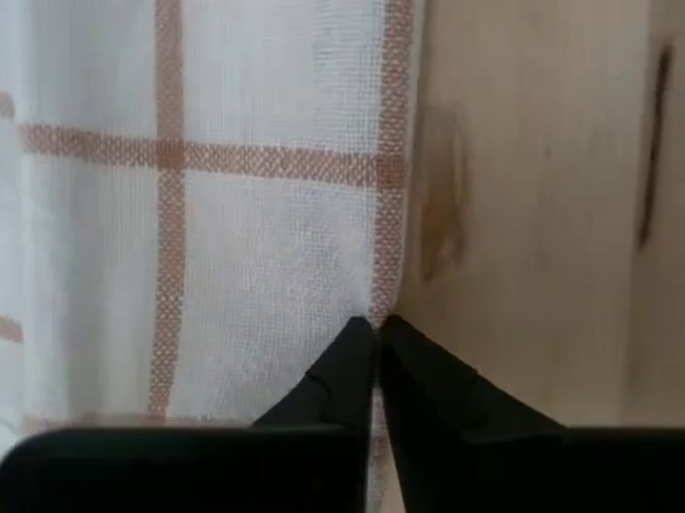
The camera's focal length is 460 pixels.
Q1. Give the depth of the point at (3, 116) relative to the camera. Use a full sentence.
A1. Measured from the camera, the point at (3, 116) is 128 mm away.

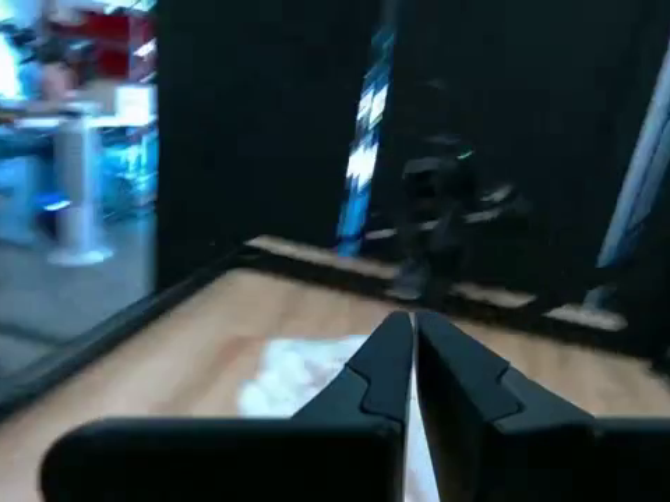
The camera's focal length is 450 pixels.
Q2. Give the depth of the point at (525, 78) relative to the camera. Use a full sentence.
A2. Measured from the camera, the point at (525, 78) is 652 mm away.

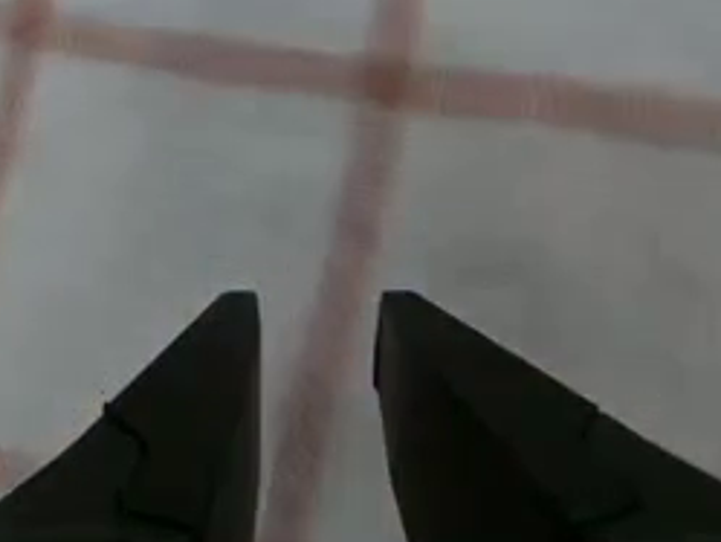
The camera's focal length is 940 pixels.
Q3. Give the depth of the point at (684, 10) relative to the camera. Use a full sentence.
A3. Measured from the camera, the point at (684, 10) is 118 mm away.

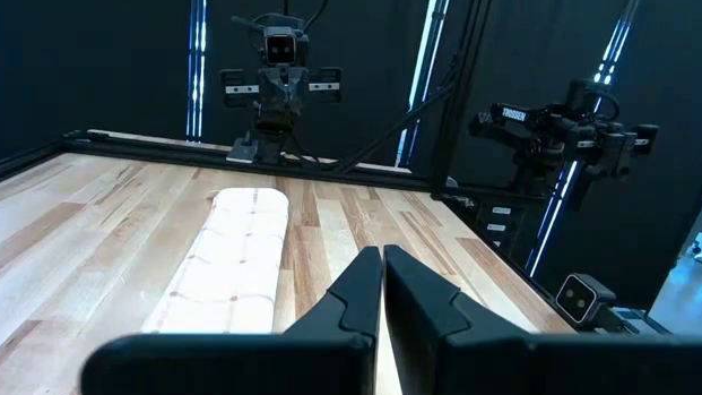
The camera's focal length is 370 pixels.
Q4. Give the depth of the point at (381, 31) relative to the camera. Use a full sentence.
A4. Measured from the camera, the point at (381, 31) is 1065 mm away.

